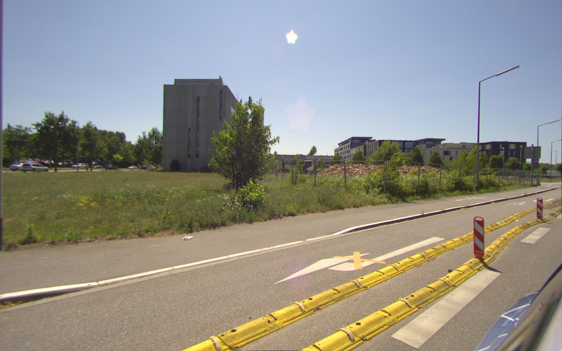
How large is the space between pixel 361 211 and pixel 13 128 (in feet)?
309

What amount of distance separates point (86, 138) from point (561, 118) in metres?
81.0

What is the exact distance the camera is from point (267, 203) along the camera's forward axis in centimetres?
909

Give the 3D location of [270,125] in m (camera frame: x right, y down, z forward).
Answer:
(-0.42, -2.62, 17.02)

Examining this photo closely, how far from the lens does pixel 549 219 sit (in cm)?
966

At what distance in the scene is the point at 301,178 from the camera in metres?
23.7

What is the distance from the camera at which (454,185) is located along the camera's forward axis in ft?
65.9

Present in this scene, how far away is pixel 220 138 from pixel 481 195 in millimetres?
17156

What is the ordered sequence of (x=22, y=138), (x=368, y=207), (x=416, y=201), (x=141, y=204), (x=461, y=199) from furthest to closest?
1. (x=22, y=138)
2. (x=461, y=199)
3. (x=416, y=201)
4. (x=368, y=207)
5. (x=141, y=204)

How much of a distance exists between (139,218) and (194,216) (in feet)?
5.01

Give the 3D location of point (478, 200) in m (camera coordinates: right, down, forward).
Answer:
(10.81, 1.47, 15.60)

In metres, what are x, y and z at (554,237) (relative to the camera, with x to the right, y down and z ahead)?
(6.62, 1.50, 6.94)

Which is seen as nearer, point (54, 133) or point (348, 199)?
point (348, 199)

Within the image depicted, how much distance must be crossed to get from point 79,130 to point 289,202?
58772 millimetres

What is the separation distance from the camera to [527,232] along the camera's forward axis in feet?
24.6

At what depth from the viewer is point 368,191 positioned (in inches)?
591

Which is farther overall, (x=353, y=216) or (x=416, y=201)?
(x=416, y=201)

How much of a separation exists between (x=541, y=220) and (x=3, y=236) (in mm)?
13616

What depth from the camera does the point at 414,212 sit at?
407 inches

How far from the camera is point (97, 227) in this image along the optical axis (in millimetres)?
6402

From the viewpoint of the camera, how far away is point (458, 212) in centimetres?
1136

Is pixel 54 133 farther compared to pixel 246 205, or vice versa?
pixel 54 133

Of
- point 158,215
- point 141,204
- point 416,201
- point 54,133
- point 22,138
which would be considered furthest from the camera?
point 22,138
